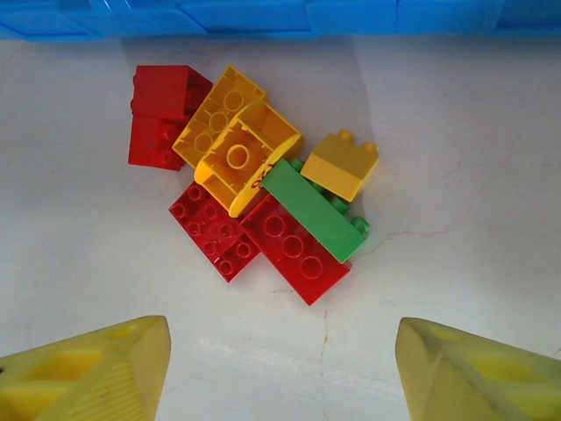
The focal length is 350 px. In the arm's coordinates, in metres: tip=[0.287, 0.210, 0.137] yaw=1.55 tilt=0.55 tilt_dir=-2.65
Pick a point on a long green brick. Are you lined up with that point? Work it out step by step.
Long green brick: pixel (320, 215)
Going straight down, the gripper lands at: (335, 273)
Offset right in the picture: about -0.007 m
Offset up in the picture: about 0.032 m
Picture right, in the arm's axes = (cos(yaw), sin(yaw)) = (cos(1.55), sin(1.55)) = (0.021, 1.000)
Picture up, in the arm's axes = (-sin(yaw), cos(yaw)) = (-1.000, 0.021)
Move = offset right * picture right + offset up * picture up = -0.007 * (0.021, 1.000) + 0.032 * (-1.000, 0.021) = (-0.032, -0.006) m
New position = tip + move = (0.287, 0.210) + (-0.032, -0.006) = (0.255, 0.204) m
Distance to move = sqrt((-0.032)^2 + (-0.006)^2) = 0.033 m
Lined up (within 0.02 m)? 0.033 >= 0.02, so no
